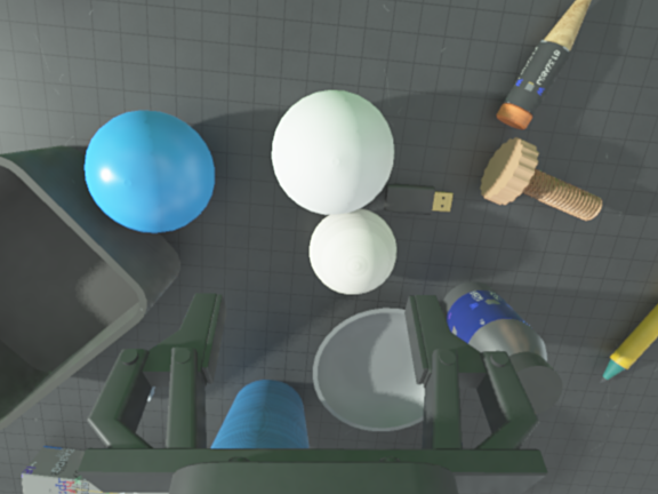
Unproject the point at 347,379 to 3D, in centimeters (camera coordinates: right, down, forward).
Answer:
(1.4, 9.9, 31.2)

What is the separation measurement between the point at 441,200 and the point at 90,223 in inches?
8.16

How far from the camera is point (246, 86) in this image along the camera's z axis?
0.25m

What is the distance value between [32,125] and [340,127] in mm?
197

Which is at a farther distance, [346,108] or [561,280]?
[561,280]

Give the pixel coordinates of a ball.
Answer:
[353,252]

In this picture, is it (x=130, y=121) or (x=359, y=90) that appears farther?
(x=359, y=90)

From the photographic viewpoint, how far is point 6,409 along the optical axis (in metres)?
0.27

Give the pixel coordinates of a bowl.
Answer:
[369, 372]

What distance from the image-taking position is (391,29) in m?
0.24

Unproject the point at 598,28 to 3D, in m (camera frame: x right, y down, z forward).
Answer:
(0.157, -0.127, 0.247)

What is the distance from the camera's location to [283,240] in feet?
0.93

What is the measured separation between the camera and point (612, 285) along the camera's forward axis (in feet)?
0.98

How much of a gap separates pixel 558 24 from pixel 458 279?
0.532ft

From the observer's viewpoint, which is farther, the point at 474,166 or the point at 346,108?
the point at 474,166

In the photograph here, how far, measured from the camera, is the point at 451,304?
0.28 metres

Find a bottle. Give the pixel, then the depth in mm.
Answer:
(503, 332), 233 mm

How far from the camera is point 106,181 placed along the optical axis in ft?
0.67

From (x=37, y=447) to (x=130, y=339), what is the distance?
134 millimetres

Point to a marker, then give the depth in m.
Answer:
[545, 64], 0.236 m

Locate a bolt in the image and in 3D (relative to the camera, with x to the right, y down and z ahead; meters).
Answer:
(516, 174), at (0.105, -0.040, 0.235)

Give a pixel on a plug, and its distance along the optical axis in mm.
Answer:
(416,199), 268 mm

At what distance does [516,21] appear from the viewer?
24.5 cm
